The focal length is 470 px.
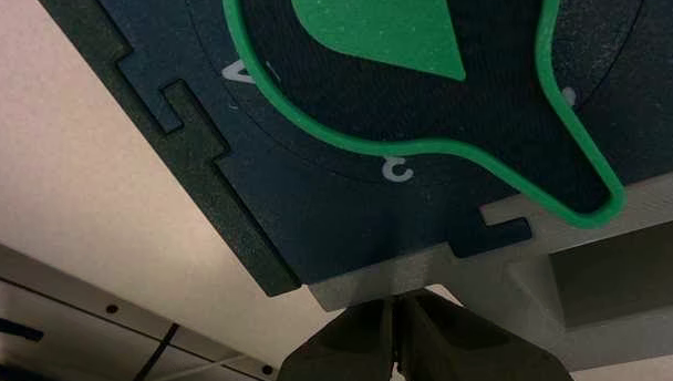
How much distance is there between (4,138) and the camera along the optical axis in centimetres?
24.1

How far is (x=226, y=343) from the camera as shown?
28.7 centimetres

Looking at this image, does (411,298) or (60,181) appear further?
(60,181)

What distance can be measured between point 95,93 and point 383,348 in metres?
0.184

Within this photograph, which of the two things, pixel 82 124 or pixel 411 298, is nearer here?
pixel 411 298

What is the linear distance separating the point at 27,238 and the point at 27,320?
0.223 m

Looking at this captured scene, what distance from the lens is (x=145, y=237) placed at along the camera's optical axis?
25.3 centimetres

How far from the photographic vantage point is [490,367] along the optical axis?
0.078m

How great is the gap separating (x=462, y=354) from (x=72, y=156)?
21.9cm

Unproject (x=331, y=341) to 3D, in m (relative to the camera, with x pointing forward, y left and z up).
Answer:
(0.089, 0.001, -0.029)

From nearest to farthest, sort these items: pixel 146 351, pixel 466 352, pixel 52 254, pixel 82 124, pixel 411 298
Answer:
1. pixel 466 352
2. pixel 411 298
3. pixel 82 124
4. pixel 52 254
5. pixel 146 351

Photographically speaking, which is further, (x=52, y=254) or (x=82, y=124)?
(x=52, y=254)

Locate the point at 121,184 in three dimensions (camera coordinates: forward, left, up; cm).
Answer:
(23.7, 10.5, 0.3)

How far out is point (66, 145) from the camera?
233 mm

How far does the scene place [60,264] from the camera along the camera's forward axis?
0.931ft

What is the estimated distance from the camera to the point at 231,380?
43.9 cm

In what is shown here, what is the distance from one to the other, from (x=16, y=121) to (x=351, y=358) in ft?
0.733

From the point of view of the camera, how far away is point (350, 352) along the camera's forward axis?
0.279ft

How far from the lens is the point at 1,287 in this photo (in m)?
0.447

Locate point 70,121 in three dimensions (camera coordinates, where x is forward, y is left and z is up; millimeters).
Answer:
(224, 121, 32)

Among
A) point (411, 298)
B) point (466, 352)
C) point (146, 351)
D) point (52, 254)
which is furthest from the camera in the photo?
point (146, 351)

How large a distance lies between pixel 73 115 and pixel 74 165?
0.028 metres

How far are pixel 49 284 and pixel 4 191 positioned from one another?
223mm
